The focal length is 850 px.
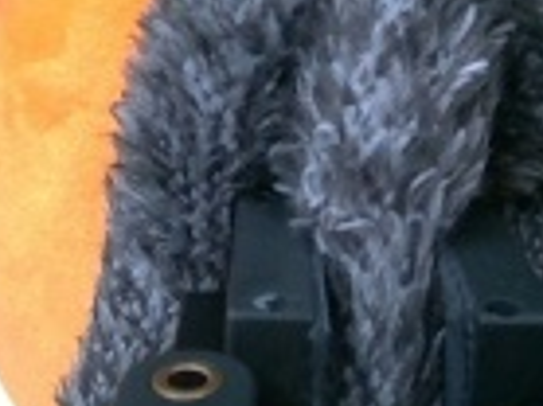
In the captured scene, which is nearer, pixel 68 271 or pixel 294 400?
pixel 294 400

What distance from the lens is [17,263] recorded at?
0.13 m

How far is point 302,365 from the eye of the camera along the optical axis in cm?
7.2

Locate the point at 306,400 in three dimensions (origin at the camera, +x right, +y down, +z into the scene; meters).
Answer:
(0.003, 0.017, 0.073)

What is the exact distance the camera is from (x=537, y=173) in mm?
90

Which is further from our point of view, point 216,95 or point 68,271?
point 68,271

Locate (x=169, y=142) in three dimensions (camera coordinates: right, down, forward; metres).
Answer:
(-0.010, -0.006, 0.082)

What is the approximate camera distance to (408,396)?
0.08 m

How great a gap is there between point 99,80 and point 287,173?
5.4 centimetres

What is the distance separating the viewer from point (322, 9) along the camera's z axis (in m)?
0.08

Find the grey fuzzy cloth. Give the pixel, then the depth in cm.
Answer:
[541,107], 8.5 cm

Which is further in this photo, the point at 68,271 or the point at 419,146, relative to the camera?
the point at 68,271

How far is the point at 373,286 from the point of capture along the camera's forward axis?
0.08 metres

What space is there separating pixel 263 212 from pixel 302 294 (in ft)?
0.05

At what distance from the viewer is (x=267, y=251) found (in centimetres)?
8.1

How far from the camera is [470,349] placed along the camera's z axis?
0.07m

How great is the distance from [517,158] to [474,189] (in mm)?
11
